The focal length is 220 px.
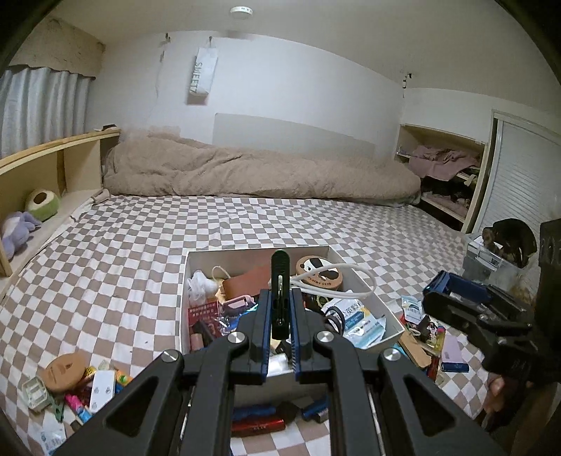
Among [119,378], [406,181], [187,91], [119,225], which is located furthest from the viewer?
[406,181]

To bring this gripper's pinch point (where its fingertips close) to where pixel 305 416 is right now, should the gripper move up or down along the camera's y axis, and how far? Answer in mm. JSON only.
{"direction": "down", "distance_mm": 211}

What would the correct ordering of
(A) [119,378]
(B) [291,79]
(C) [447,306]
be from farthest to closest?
(B) [291,79]
(A) [119,378]
(C) [447,306]

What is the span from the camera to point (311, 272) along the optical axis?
0.395 meters

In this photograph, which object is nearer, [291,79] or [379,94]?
[291,79]

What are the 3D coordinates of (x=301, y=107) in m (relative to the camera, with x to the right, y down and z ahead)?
(0.144, -0.836, 1.161)

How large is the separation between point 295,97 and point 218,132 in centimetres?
51.6

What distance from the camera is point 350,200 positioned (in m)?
1.161

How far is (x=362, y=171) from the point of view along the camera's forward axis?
1167 mm

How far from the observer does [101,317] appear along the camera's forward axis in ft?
0.959

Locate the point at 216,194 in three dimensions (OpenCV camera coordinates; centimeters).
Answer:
(-29.2, -22.0, 97.9)

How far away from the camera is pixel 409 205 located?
1.294 m

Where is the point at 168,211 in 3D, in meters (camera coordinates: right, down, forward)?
(-0.428, -0.113, 0.759)

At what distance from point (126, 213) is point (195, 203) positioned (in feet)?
1.016

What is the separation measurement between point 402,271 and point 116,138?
147.5 centimetres

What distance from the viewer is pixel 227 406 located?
0.046 m

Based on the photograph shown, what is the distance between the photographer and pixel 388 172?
4.056 feet

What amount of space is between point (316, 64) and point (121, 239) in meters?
1.422

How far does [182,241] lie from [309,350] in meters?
0.606

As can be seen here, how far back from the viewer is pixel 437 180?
1.236 m

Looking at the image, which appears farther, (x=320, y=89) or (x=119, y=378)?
(x=320, y=89)

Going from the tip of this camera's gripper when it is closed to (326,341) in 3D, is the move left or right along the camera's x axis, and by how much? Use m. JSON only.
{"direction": "right", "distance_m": 0.018}

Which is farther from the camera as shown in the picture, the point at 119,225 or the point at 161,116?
the point at 161,116

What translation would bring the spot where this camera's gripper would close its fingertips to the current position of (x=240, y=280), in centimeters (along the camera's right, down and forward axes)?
(-6.5, 3.4, 23.6)

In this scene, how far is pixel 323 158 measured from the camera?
119.8cm

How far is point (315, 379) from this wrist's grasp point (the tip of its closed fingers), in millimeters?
69

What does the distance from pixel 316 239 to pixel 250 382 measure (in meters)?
0.695
